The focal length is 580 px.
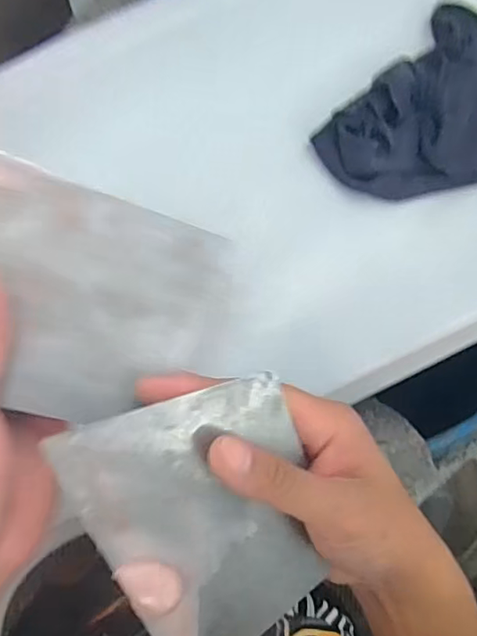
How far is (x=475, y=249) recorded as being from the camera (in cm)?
42.3

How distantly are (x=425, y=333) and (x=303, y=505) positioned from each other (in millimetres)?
228

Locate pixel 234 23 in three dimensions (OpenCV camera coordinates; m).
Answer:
(-0.002, -0.177, 0.404)

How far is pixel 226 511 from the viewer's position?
24.8 cm

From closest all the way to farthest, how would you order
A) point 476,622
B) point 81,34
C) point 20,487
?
point 20,487 < point 476,622 < point 81,34

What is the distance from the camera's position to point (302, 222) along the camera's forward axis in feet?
1.310

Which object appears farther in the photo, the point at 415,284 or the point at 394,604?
the point at 415,284

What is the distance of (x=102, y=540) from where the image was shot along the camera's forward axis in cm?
22.6

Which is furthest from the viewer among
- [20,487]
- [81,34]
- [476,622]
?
[81,34]

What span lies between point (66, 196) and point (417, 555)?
22.5cm

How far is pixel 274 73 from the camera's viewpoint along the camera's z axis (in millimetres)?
404

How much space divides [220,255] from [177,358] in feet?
0.448

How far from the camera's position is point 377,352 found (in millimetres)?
415

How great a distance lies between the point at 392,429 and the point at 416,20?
31.3 cm

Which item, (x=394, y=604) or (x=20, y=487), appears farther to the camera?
(x=394, y=604)

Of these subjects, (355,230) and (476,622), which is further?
(355,230)

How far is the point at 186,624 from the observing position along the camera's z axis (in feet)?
0.799

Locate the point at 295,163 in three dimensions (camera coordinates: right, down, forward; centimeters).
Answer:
(3.8, -9.6, 40.3)

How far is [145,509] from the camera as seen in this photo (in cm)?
23.0

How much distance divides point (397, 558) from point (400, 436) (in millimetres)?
280

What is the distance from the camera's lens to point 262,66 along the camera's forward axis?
40.4cm

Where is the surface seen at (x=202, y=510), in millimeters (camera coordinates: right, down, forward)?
(-16, 84, 242)

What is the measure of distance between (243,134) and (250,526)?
25.9 centimetres
